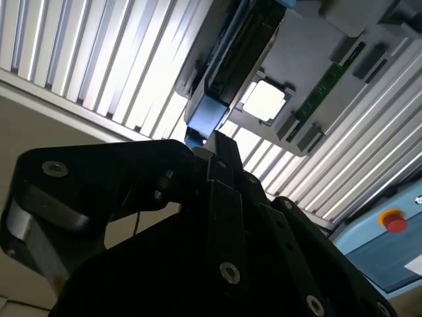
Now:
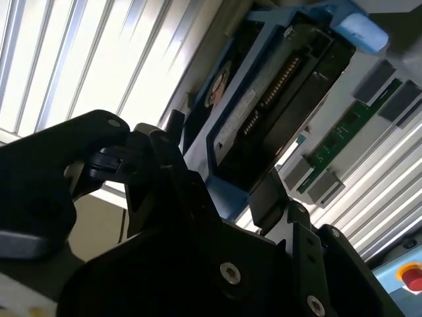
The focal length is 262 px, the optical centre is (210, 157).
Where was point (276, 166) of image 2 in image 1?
[268, 119]
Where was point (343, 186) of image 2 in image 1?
[325, 137]
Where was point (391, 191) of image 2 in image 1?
[372, 145]
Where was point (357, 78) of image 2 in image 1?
[332, 44]
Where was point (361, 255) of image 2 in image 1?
[350, 205]
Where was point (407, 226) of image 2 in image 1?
[390, 178]
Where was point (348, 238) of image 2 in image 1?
[337, 189]
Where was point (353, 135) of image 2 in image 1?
[329, 90]
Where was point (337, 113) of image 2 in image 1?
[318, 74]
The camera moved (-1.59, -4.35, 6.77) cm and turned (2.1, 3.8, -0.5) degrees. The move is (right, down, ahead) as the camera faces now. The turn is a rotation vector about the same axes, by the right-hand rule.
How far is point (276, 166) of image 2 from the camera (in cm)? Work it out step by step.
Same point in image 1: (268, 119)
Lens distortion: small
Corrected for the turn = (268, 119) rotated by (-2.1, -3.8, 0.5) degrees = (250, 130)
Shift in y = 130 − 166 = -36 px
Pixels from centre = 130 − 157 = -27 px
Depth = (focal length × move down − pixels from centre × move ahead) / shift = (262 × (-4.35) − (-27) × 6.77) / (-36) = (-1139.7 − (-182.79)) / (-36) = -956.91 / (-36) = 26.6 cm
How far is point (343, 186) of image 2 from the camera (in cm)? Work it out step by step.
Same point in image 1: (325, 137)
Lens distortion: small
Corrected for the turn = (325, 137) rotated by (-2.1, -3.8, 0.5) degrees = (305, 148)
Shift in x = 305 − 343 = -38 px
Pixels from centre = 305 − 210 = 95 px
Depth = (focal length × move right − pixels from centre × move ahead) / shift = (262 × (-1.59) − 95 × 6.77) / (-38) = (-416.58 − 643.15) / (-38) = -1059.73 / (-38) = 27.9 cm
